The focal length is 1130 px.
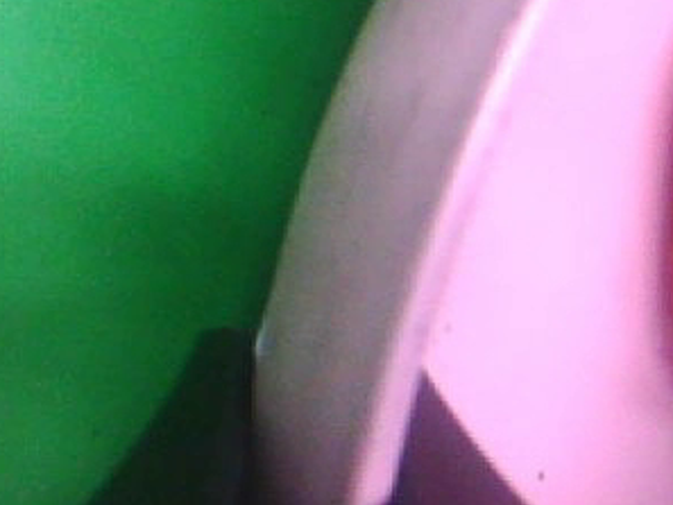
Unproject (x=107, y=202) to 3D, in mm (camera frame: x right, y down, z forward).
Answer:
(-36, -8, 178)

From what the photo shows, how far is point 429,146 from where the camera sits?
0.09 metres

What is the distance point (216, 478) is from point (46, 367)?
0.321 feet

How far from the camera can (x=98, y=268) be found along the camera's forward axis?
181 millimetres

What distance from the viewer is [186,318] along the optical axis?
0.644ft

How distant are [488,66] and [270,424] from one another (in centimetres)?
3.6

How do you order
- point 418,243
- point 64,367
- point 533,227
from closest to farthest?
1. point 418,243
2. point 533,227
3. point 64,367

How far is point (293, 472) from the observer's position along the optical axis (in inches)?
3.80

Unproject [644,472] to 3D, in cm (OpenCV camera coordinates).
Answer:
(4.4, 3.1, 17.0)

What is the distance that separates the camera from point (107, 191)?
17.8 cm

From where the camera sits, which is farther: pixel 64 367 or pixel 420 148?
pixel 64 367

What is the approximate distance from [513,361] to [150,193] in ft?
0.23

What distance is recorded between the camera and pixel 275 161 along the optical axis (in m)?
0.20

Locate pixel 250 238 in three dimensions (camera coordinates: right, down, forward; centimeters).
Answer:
(-1.5, -0.2, 20.0)

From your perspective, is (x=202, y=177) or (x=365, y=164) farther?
(x=202, y=177)

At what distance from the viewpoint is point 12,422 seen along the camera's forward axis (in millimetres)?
178

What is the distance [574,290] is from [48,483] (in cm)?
9.1

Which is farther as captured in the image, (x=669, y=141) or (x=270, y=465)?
(x=669, y=141)

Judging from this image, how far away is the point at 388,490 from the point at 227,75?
108 mm

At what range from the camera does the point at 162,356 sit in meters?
0.20

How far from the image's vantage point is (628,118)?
15.1 cm

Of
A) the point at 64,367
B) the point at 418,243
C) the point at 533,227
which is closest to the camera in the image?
the point at 418,243

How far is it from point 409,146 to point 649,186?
7.7 centimetres
